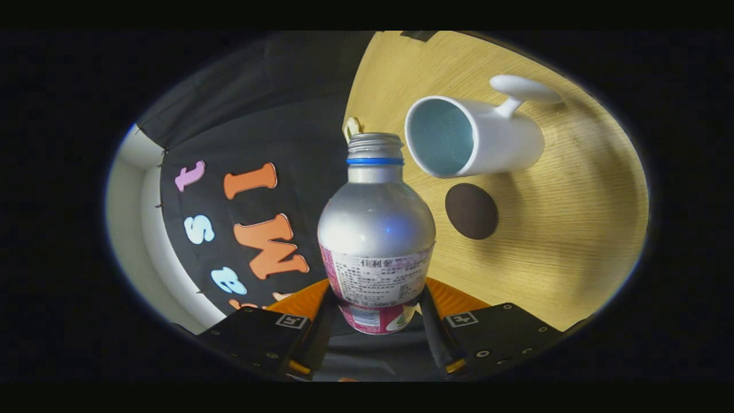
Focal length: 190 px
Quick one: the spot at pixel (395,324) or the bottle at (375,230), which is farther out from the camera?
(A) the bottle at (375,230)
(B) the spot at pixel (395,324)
B
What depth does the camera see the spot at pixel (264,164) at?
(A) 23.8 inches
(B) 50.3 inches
A
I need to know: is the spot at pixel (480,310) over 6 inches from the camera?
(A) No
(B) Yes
A
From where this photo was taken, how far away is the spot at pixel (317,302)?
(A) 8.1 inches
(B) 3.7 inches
B
